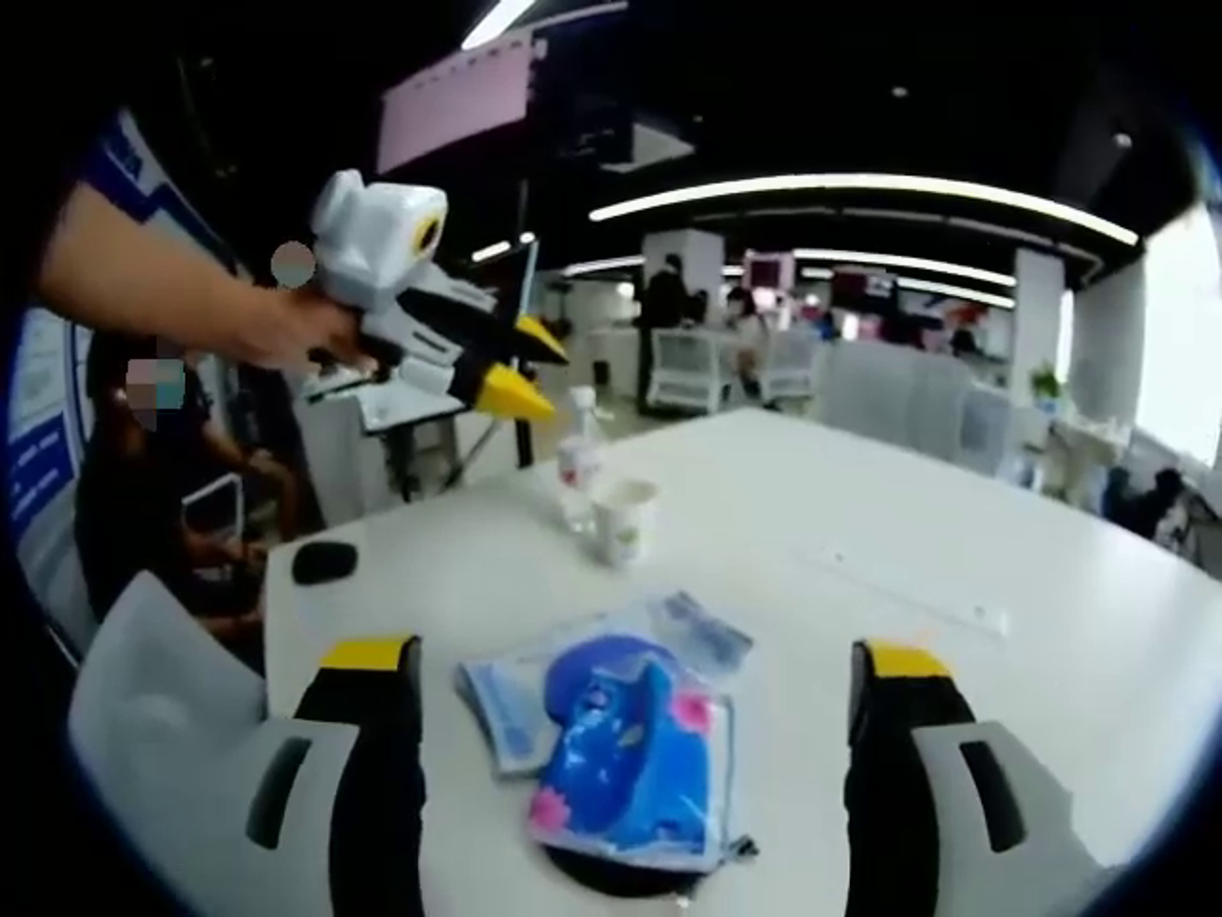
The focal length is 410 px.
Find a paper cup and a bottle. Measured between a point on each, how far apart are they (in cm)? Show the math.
Paper cup: at (625, 505), depth: about 44.3 cm
Bottle: at (579, 453), depth: about 46.9 cm
Gap across the image: about 7.8 cm
Depth gap = 46.9 - 44.3 = 2.6 cm
Distance = sqrt(gap across the image^2 + depth gap^2) = sqrt(7.8^2 + 2.6^2) = 8.2 cm
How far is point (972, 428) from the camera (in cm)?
127.8
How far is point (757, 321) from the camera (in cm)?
271.5
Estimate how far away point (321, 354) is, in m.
0.208
